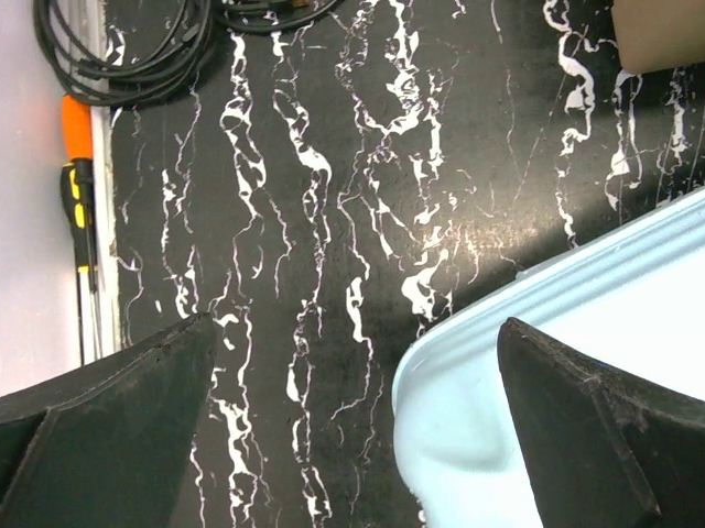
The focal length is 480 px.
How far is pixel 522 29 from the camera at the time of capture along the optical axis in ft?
1.25

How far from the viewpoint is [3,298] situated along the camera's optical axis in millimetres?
377

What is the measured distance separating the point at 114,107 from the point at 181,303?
18.1 cm

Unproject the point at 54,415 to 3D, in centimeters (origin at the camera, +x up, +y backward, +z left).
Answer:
(-2.3, -7.4, 4.6)

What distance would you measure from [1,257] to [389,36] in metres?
0.36

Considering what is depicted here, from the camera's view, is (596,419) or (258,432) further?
(258,432)

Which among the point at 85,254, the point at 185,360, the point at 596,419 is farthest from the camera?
the point at 85,254

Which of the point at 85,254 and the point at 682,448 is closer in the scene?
the point at 682,448

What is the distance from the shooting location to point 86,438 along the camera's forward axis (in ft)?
0.27

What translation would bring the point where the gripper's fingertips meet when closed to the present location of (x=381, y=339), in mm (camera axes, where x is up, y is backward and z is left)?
(-42, -239, -23)

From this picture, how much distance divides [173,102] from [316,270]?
7.47 inches

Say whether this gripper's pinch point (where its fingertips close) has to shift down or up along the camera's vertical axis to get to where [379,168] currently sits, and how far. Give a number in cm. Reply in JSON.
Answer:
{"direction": "up", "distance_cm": 9.7}

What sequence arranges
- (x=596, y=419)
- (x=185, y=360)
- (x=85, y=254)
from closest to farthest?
1. (x=596, y=419)
2. (x=185, y=360)
3. (x=85, y=254)

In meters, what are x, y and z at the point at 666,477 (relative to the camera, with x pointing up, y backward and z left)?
(-0.031, -0.066, -0.045)

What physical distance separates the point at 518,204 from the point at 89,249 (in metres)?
0.38

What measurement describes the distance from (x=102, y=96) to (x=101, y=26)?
6.4 centimetres

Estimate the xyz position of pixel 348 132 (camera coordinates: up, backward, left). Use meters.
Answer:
(0.108, -0.393, 0.003)

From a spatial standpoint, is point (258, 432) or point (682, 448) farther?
point (258, 432)

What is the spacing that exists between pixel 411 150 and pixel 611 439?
0.33m

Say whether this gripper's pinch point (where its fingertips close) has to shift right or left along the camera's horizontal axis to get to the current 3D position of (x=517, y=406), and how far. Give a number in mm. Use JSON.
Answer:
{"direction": "right", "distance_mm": 45}

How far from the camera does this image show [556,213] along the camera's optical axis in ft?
1.23

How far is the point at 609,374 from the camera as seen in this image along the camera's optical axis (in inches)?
3.72

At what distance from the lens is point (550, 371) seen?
0.353 ft

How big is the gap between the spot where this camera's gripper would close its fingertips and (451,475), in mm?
76

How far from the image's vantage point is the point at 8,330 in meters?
0.38

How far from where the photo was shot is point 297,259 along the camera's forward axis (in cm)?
39.6

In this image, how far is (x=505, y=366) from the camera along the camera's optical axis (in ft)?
0.47
